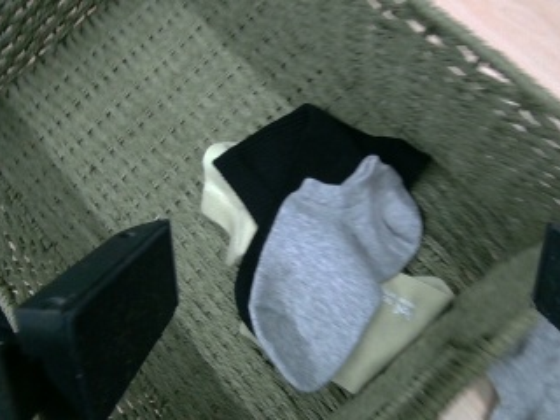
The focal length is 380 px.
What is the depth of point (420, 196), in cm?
25.9
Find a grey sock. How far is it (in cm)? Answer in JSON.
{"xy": [342, 244], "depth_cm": 21.7}
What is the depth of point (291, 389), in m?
0.245
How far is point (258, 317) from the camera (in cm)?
19.8
